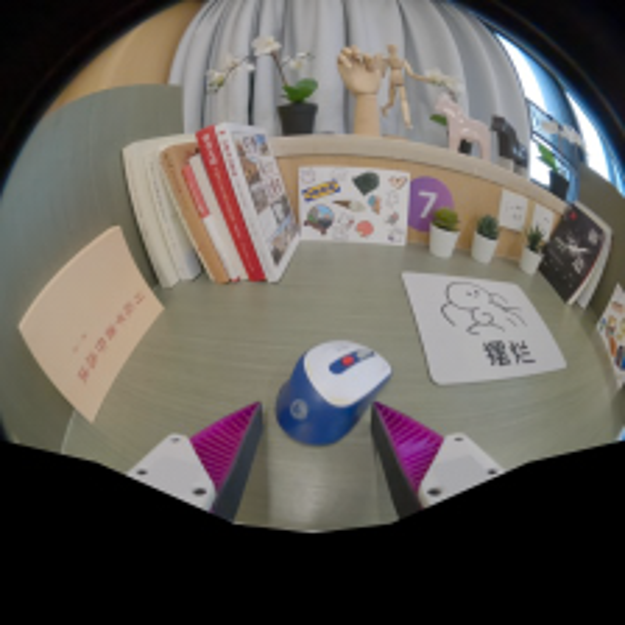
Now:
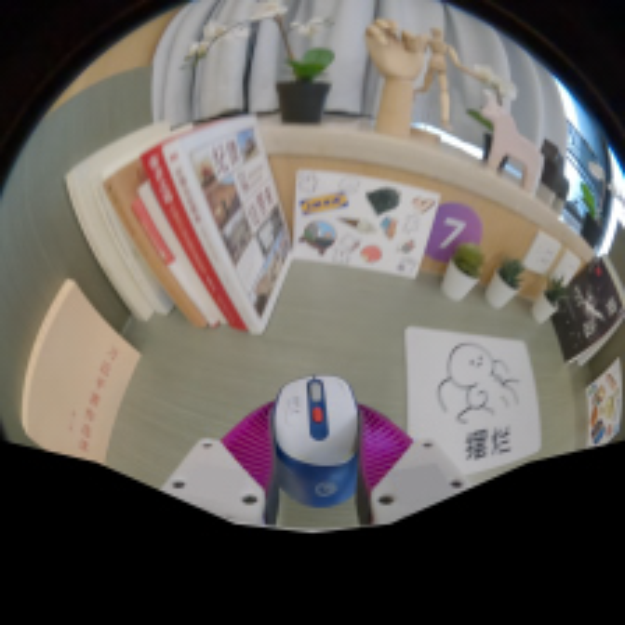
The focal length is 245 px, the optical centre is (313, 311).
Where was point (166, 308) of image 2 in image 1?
[191, 274]
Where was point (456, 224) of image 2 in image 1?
[429, 195]
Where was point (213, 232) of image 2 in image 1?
[244, 185]
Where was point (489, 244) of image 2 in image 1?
[462, 209]
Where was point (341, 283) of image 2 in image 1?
[342, 251]
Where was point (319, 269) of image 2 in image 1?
[323, 246]
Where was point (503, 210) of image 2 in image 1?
[465, 177]
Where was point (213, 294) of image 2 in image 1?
[238, 243]
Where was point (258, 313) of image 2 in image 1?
[274, 262]
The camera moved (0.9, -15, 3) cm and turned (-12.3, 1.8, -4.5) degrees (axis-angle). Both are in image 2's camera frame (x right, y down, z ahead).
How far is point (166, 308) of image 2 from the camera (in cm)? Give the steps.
Same point in image 1: (191, 274)
Lens distortion: too large to triangulate
Estimated depth ≈ 31.2 cm
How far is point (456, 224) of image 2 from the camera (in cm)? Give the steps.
Same point in image 1: (429, 195)
Lens distortion: too large to triangulate
Estimated depth ≈ 31.9 cm
